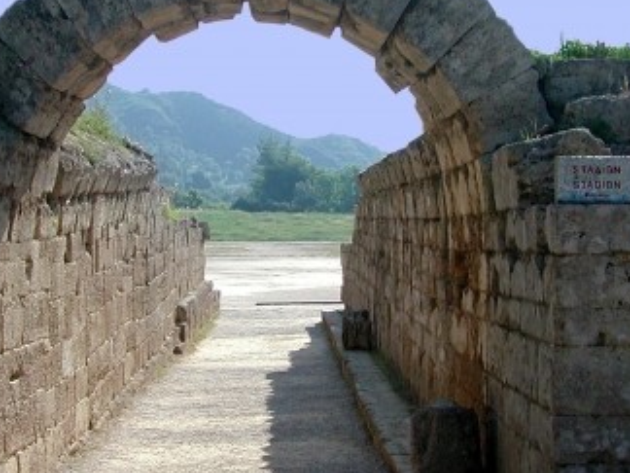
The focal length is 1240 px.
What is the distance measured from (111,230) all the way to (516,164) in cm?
695

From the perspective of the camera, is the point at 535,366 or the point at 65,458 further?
the point at 65,458

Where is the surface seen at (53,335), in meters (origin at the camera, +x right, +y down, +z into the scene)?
(-2.20, 0.84, 10.36)

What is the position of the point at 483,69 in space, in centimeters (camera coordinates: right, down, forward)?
(109, -109, 818)

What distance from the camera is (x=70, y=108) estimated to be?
8886 millimetres

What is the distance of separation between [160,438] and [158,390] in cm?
343

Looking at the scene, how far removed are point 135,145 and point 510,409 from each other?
9.12 metres

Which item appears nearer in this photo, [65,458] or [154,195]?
[65,458]

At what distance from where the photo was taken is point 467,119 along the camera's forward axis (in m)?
8.42

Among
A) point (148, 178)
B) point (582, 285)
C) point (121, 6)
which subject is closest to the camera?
point (582, 285)

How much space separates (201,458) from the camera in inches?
432

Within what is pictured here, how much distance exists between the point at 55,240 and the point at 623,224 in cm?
530

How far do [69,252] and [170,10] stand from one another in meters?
3.45

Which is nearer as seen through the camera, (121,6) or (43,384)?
(121,6)

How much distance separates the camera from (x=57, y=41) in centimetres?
819

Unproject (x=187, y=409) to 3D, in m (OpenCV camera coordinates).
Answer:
(-1.43, 1.94, 13.91)

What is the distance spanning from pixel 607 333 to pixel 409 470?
9.56 ft

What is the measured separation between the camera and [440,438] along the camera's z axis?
812cm

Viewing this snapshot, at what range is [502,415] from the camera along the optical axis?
26.2 feet

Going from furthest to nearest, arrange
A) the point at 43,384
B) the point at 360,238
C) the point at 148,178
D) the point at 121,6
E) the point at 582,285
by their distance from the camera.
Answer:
1. the point at 360,238
2. the point at 148,178
3. the point at 43,384
4. the point at 121,6
5. the point at 582,285

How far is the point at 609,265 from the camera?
22.2 feet

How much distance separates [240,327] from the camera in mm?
24123

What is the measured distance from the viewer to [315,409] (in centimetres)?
1367
